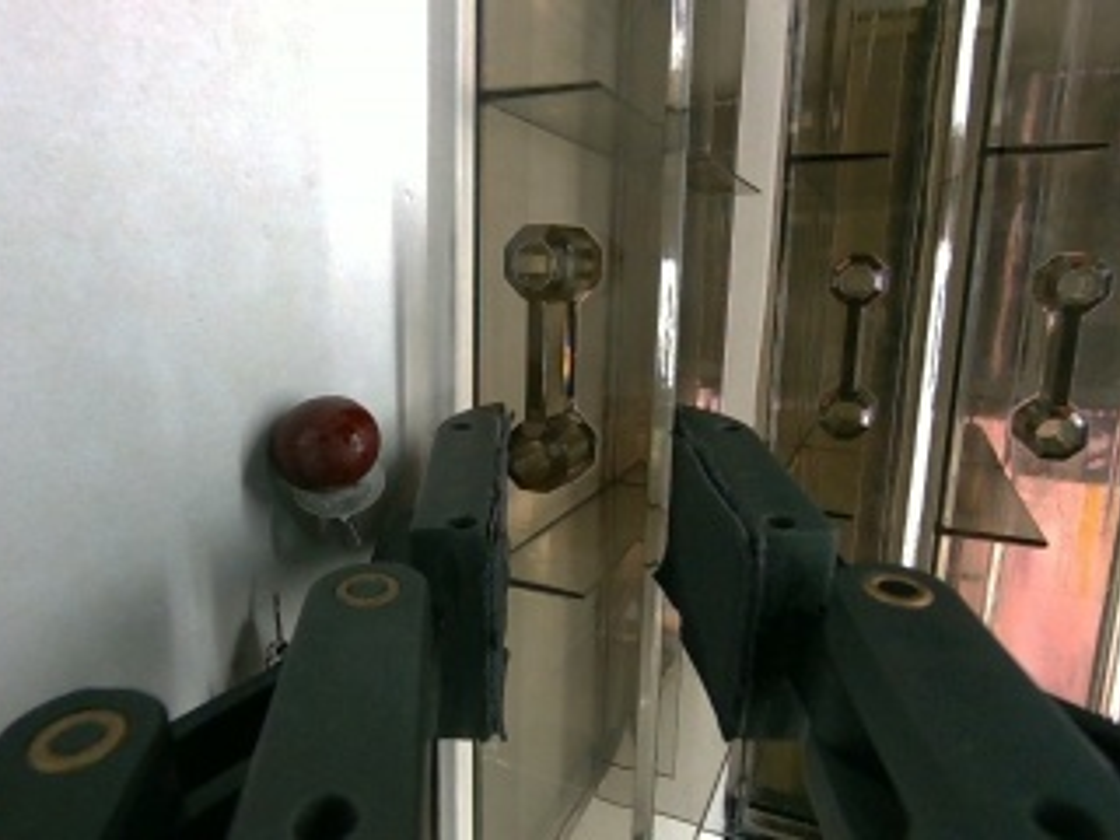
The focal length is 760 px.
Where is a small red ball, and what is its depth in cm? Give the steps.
Position in the image: (327, 432)
Edge pixels: (271, 442), (379, 442)
Size in pixels = 379 - 271 = 108 px
Actual size: about 1.1 cm
Distance from the camera = focal length * actual size / size in pixels = 760 * 1.1 / 108 = 7.7 cm
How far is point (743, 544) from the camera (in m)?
0.069
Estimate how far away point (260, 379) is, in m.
0.080
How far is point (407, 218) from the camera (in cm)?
10.1
